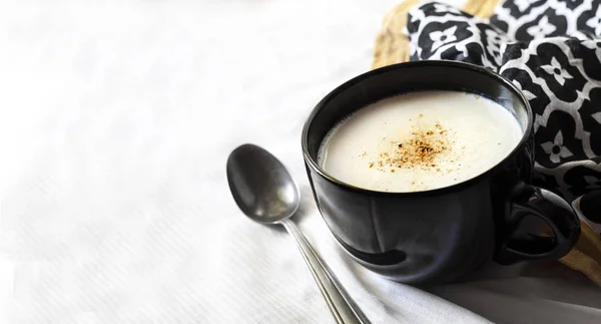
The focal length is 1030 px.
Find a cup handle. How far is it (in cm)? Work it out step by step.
Position in the image: (544, 213)
Edge pixels: (500, 263), (565, 201)
Span in the image = sqrt((565 - 500)**2 + (263 - 201)**2) = 90 px
Actual span ~ 3.8 cm
Distance from the camera = focal length * actual span / span in the image = 1030 * 3.8 / 90 = 43.5 cm
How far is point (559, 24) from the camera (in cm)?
61.8
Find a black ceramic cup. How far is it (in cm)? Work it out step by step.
Position in the image: (447, 210)
Edge pixels: (303, 131), (571, 246)
Span in the image = sqrt((571 - 303)**2 + (246 - 131)**2) = 292 px
Actual span ~ 12.4 cm
Distance from the camera = focal length * actual span / span in the image = 1030 * 12.4 / 292 = 43.7 cm
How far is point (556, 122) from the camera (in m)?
0.517
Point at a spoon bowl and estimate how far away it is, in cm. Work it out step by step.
Position in the image: (261, 185)
Edge pixels: (234, 149), (286, 218)
Span in the image = sqrt((286 - 234)**2 + (218 - 149)**2) = 86 px
Actual span ~ 4.6 cm
Distance from the camera = focal length * actual span / span in the image = 1030 * 4.6 / 86 = 55.1 cm
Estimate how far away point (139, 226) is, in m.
0.556
